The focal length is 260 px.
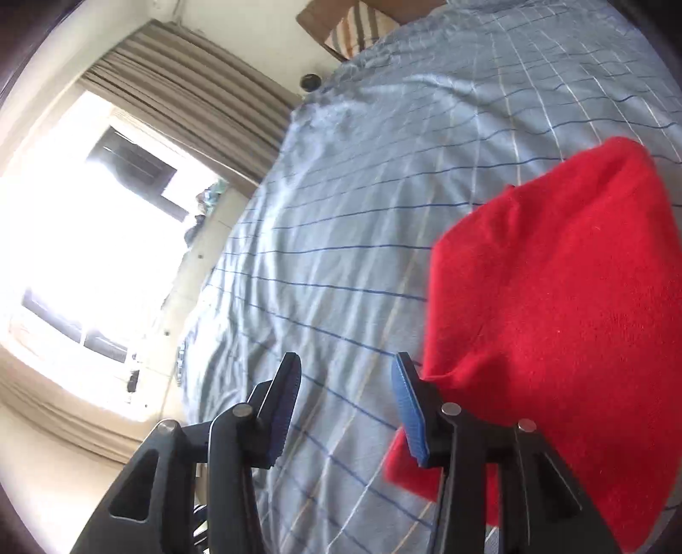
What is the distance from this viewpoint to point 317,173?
1.625ft

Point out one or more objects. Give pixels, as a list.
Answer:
- bright window (85,238)
- red sweater (554,320)

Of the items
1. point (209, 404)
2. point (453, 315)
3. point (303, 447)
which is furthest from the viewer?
point (209, 404)

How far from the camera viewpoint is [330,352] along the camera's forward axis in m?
0.252

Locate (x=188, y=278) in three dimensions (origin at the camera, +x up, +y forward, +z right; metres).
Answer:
(0.095, 1.548, -1.061)

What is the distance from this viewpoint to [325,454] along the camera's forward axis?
0.198m

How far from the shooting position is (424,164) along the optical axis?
28.0 cm

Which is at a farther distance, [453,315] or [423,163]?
[423,163]

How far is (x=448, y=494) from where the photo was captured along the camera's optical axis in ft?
0.139

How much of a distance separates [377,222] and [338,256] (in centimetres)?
6.2

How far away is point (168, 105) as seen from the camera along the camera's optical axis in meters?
1.156

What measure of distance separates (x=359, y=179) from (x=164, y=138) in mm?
1831

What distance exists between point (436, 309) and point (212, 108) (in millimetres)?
2105

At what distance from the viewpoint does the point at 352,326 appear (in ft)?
0.811

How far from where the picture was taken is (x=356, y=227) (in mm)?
310

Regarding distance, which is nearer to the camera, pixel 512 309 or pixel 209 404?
pixel 512 309

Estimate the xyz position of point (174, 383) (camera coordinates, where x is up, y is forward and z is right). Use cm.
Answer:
(-63.7, 146.5, -118.6)

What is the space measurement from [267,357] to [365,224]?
8.40 inches
